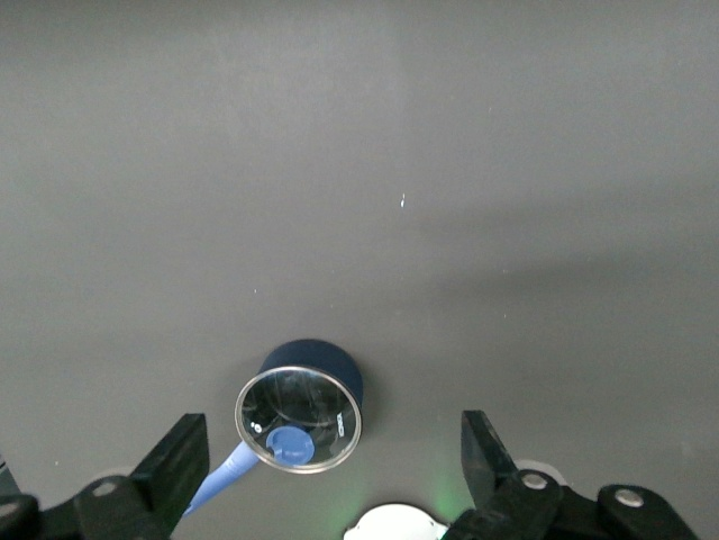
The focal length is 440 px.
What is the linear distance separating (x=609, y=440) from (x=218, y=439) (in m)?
0.612

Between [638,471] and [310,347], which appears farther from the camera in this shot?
[638,471]

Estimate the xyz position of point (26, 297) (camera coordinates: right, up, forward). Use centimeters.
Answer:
(-50.3, -3.4, 64.4)

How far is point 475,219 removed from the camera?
1.827 ft

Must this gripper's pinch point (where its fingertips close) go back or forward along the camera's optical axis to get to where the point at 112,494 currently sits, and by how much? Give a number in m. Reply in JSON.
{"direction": "back", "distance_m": 0.062}

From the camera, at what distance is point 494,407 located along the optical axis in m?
0.649

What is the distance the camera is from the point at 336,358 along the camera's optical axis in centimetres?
60.5

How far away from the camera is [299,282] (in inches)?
23.78

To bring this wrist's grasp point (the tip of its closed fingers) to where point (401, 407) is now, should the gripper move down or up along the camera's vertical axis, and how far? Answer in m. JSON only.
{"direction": "down", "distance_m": 0.140}

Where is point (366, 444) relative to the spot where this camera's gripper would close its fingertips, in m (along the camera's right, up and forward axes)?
(0.016, -0.207, 0.524)

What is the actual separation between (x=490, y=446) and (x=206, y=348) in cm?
59.5

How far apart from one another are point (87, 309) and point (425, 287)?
500mm

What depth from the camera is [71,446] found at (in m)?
0.738

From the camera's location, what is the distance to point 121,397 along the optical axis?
2.277 feet

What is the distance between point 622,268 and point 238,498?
2.316 ft

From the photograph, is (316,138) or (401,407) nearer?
(316,138)

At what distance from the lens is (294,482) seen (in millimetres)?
726

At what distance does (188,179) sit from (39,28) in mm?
236

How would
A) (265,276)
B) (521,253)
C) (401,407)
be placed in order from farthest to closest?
(401,407)
(265,276)
(521,253)

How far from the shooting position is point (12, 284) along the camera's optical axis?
2.095 feet

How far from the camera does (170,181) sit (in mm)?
569

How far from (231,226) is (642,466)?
2.326ft

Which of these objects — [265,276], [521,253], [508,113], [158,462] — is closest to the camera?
[158,462]

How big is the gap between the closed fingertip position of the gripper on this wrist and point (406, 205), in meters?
0.426

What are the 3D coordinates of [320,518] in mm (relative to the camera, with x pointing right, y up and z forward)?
(-74, -422, 750)

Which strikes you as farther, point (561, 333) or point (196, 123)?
point (561, 333)

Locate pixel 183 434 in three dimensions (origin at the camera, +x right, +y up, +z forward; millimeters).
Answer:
(-55, -49, 133)
